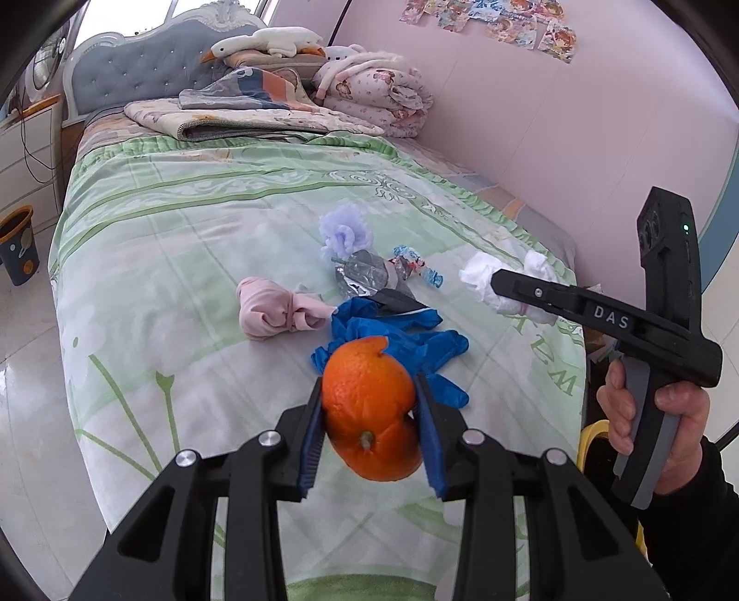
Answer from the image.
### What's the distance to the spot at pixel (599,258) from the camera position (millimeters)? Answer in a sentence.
The distance between the lens and the spot at pixel (599,258) is 1208mm.

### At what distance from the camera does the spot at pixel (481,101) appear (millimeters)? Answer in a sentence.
The spot at pixel (481,101) appears at a camera distance of 1256mm.

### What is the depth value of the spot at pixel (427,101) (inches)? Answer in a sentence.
Seen from the camera, the spot at pixel (427,101) lies at a depth of 53.8in.

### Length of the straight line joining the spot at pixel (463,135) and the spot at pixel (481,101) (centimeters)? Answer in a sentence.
As the crow flies, the spot at pixel (463,135) to the spot at pixel (481,101) is 27.0cm.

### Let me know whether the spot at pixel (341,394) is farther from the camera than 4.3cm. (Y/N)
Y

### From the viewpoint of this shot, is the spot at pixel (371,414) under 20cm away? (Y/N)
Y

